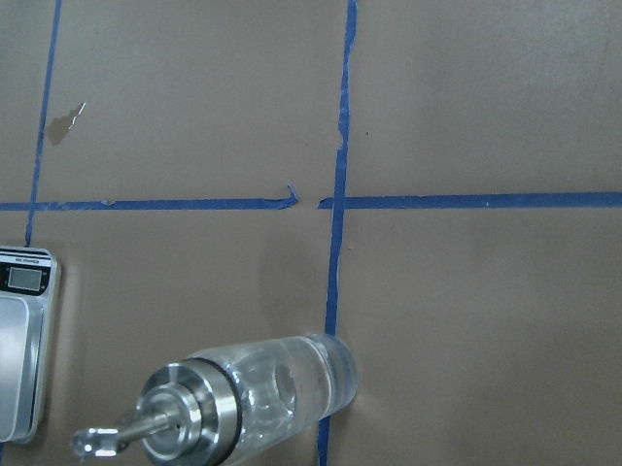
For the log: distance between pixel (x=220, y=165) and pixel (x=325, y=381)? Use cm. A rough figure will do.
It comes to 23 cm.
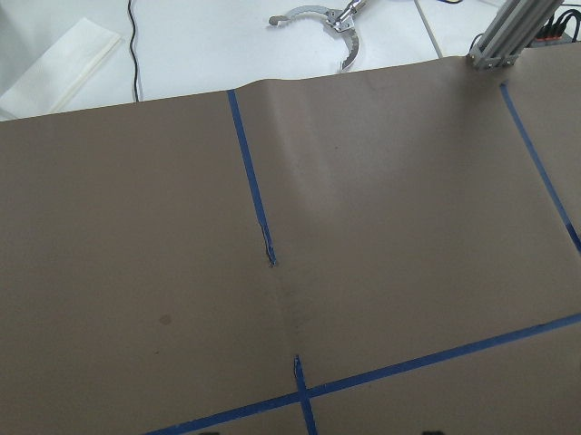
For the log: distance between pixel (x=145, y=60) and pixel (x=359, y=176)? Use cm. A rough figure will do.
It comes to 42 cm.
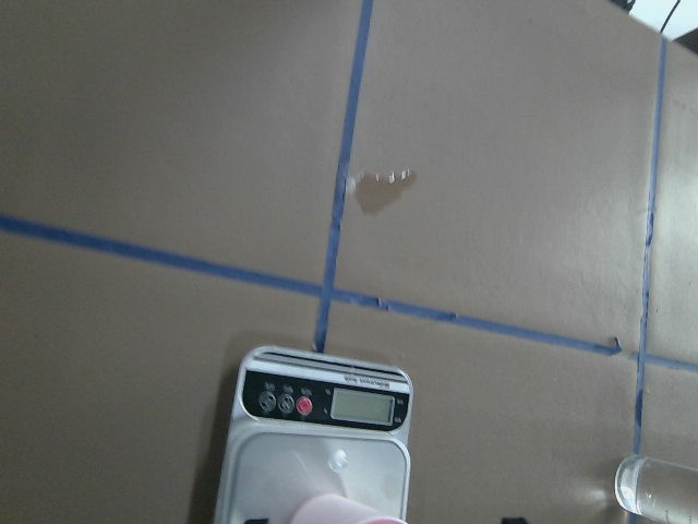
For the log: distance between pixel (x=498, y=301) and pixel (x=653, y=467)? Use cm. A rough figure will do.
It comes to 24 cm.
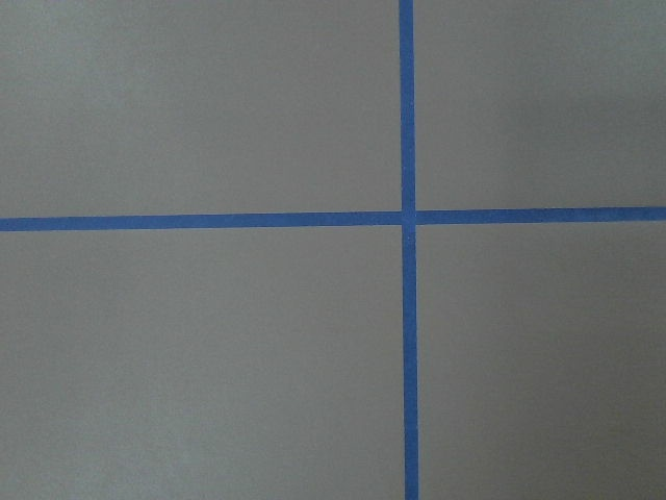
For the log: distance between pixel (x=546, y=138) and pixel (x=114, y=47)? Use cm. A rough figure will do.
It comes to 32 cm.
